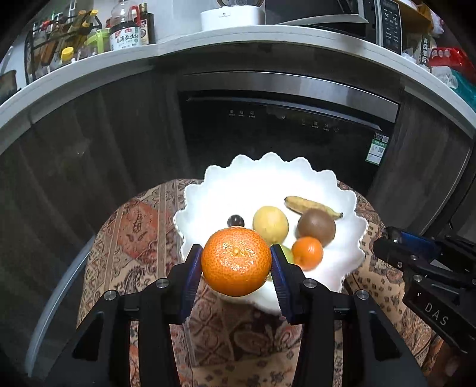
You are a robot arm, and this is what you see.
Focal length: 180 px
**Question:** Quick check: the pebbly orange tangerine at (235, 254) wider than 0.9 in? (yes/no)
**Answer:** yes

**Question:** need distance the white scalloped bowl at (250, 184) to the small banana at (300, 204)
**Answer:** about 4.0 in

